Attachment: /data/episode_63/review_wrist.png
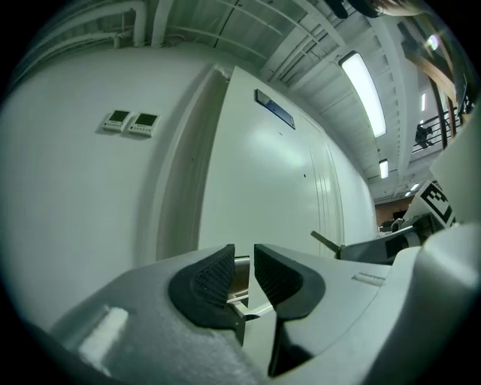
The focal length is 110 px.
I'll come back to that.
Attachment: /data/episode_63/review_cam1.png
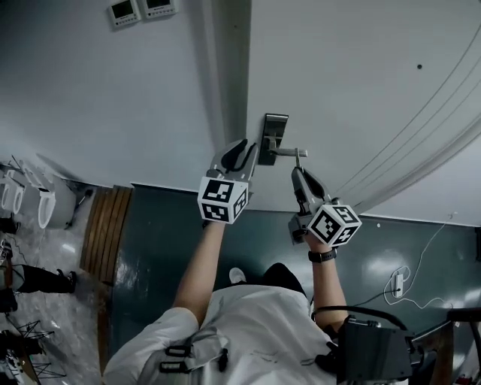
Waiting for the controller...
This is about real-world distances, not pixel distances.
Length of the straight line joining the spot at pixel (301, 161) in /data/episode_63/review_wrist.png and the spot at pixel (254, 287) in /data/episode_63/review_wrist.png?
~0.545 m
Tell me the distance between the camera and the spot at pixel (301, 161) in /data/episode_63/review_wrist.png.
~0.510 m
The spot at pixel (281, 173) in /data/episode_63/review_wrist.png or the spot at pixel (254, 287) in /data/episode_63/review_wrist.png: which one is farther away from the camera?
the spot at pixel (281, 173) in /data/episode_63/review_wrist.png
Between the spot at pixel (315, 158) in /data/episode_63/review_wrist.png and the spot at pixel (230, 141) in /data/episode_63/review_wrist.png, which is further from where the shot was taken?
the spot at pixel (315, 158) in /data/episode_63/review_wrist.png
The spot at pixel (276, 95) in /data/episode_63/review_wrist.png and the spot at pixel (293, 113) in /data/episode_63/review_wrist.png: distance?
~0.164 m
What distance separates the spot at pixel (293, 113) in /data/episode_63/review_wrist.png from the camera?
~0.620 m
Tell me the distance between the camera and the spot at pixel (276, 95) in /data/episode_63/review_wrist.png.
~0.571 m
